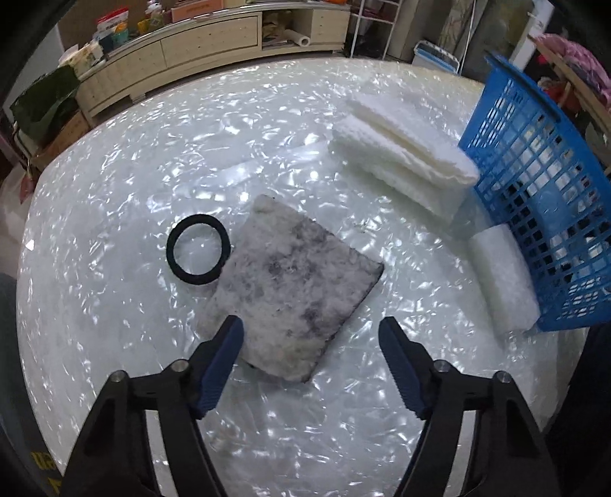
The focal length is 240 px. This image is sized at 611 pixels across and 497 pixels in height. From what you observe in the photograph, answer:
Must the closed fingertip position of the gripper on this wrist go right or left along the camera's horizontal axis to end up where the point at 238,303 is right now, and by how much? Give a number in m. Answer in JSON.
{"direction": "left", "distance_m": 0.039}

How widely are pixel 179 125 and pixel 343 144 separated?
6.59 inches

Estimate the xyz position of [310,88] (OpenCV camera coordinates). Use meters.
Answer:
(0.002, -0.197, 0.224)

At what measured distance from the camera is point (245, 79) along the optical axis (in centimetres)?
22.6

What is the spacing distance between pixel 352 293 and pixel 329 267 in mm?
20

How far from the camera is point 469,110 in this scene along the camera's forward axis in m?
0.27

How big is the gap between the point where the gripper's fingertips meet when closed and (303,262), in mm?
32

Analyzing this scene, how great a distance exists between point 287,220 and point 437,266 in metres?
0.11

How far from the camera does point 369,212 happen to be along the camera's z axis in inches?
6.41

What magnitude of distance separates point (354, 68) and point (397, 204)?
0.852ft

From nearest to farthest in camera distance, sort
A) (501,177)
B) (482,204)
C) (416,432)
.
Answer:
1. (416,432)
2. (501,177)
3. (482,204)

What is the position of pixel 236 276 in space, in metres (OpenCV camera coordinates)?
(-0.042, 0.012, 0.129)

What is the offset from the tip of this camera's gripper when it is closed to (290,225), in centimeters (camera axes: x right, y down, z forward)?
(-1.2, -5.4, 1.2)

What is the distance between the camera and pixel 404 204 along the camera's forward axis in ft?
0.56

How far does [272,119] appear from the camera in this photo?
19.5cm

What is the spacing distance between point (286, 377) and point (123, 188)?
202 millimetres

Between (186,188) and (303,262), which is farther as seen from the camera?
(186,188)

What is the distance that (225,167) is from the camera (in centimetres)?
16.8

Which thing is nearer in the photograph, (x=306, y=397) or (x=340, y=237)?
(x=306, y=397)

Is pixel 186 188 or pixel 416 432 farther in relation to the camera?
pixel 186 188

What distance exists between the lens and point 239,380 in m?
0.12

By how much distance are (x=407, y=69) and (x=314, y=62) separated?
18.3cm

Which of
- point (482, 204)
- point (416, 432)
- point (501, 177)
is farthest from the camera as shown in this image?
point (482, 204)

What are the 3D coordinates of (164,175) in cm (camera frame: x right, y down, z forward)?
(-12.2, -6.8, 16.1)

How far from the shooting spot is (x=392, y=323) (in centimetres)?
9.9

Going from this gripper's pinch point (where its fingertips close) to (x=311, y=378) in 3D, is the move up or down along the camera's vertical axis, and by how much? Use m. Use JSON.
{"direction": "down", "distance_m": 0.034}

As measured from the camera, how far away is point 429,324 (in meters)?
0.14
